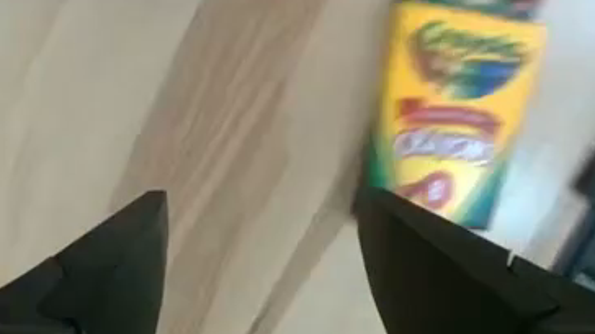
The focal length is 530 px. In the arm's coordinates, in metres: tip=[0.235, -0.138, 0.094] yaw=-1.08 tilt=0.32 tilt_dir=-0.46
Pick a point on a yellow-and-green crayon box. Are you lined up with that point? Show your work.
Yellow-and-green crayon box: pixel (468, 40)
Going straight down, the gripper lands at: (179, 125)
Offset right in the picture ≈ 0.122 m
Offset up in the picture ≈ 0.032 m
Picture right, in the arm's axes = (cos(yaw), sin(yaw)) = (cos(-1.08), sin(-1.08)) = (0.471, -0.882)
Picture up, in the arm's axes = (-sin(yaw), cos(yaw)) = (0.882, 0.471)
Move = offset right × picture right + offset up × picture up = 0.122 × (0.471, -0.882) + 0.032 × (0.882, 0.471) = (0.086, -0.093) m
Goal = tip + move = (0.235, -0.138) + (0.086, -0.093) = (0.321, -0.231) m
Distance to move = √(0.086² + (-0.093)²) = 0.127 m
Lined up (within 0.02 m)? 0.127 ≥ 0.02, so no
